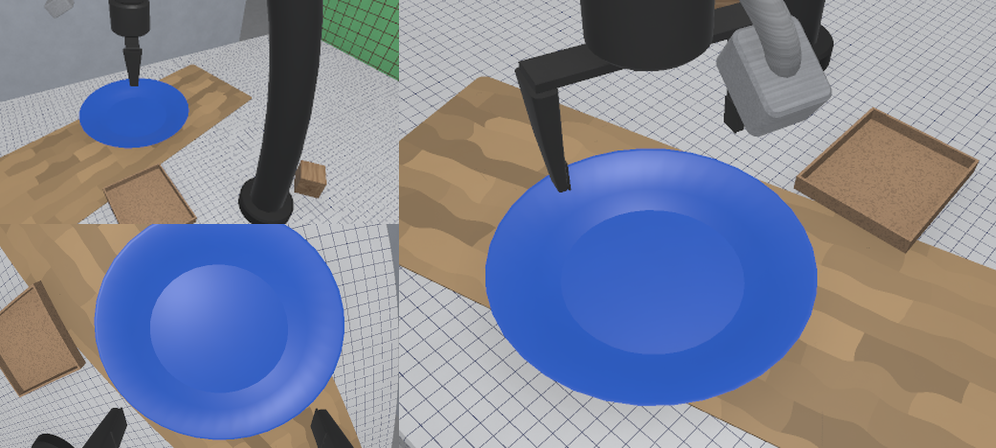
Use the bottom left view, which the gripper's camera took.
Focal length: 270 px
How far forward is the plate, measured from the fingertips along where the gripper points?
About 4.7 inches along the axis.

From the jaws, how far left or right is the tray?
Roughly 8.6 inches to the left.

